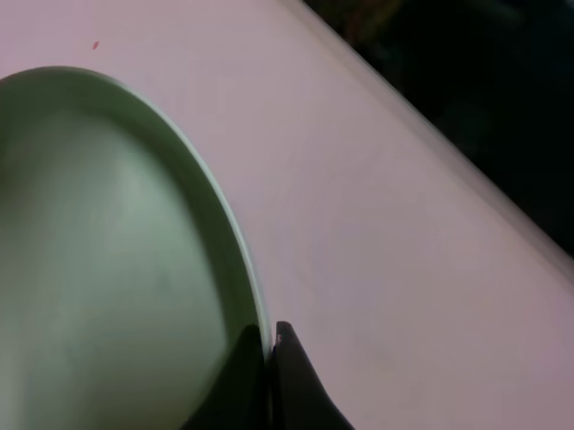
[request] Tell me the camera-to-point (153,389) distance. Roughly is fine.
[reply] 115mm or so.
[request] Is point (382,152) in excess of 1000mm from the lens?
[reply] no
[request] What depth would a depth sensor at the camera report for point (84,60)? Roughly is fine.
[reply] About 497mm from the camera.
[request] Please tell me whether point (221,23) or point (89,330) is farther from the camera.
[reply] My answer is point (221,23).
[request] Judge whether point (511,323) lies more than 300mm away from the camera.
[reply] yes
